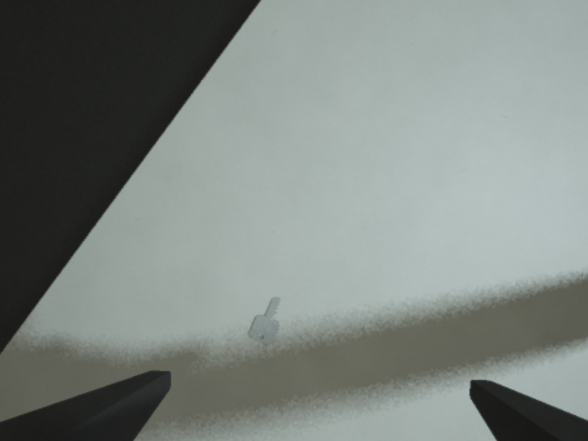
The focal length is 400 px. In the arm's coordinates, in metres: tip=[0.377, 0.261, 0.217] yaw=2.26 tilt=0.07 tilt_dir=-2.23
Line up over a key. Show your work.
Key: at (266, 325)
Spot straight below the gripper: (327, 297)
Gap right in the picture ~ -0.057 m
Gap up in the picture ~ -0.027 m
Picture right, in the arm's axes = (cos(yaw), sin(yaw)) = (cos(2.26), sin(2.26)) = (-0.636, 0.772)
Picture up, in the arm's axes = (-sin(yaw), cos(yaw)) = (-0.772, -0.636)
Move = gap right * picture right + gap up * picture up = -0.057 * (-0.636, 0.772) + (-0.027) * (-0.772, -0.636) = (0.057, -0.027) m
New position = tip + move = (0.377, 0.261) + (0.057, -0.027) = (0.434, 0.234) m
Length of the move = sqrt(0.057**2 + (-0.027)**2) = 0.063 m
Lined up before moving (within 0.02 m)? 0.063 >= 0.02, so no
